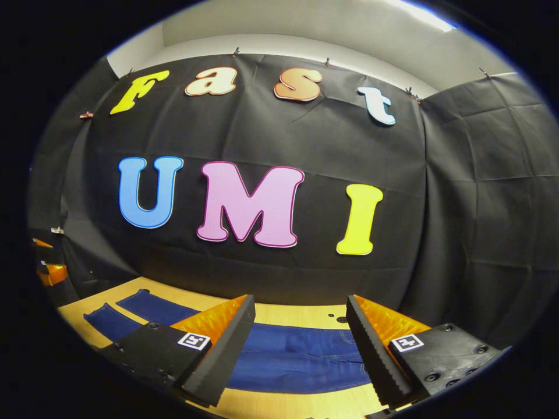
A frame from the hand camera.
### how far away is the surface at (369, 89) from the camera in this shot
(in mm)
744 mm

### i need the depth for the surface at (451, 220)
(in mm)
571 mm

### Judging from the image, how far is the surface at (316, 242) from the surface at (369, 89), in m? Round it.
0.97 m

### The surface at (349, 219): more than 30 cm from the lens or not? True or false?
true

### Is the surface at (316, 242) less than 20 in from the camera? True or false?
false

